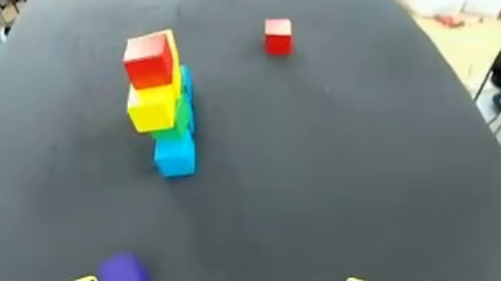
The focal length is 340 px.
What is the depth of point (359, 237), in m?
0.26
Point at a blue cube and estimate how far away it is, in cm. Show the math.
Location: (174, 154)
Edges: (156, 160), (195, 152)
Size in pixels = sqrt((195 - 156)^2 + (160 - 152)^2) = 40 px
Real size ≈ 3.5 cm
Distance = focal length * real size / size in pixels = 340 * 3.5 / 40 = 29.8 cm
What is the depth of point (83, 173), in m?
0.33
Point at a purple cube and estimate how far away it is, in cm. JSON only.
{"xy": [125, 280], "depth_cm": 23.3}
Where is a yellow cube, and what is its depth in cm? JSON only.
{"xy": [149, 106], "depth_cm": 24.4}
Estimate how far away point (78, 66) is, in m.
0.43
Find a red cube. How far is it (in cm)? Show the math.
Location: (149, 56)
Edges: (124, 66), (171, 57)
Size in pixels = sqrt((171 - 124)^2 + (66 - 57)^2) = 48 px
Real size ≈ 3.5 cm
Distance = focal length * real size / size in pixels = 340 * 3.5 / 48 = 24.8 cm
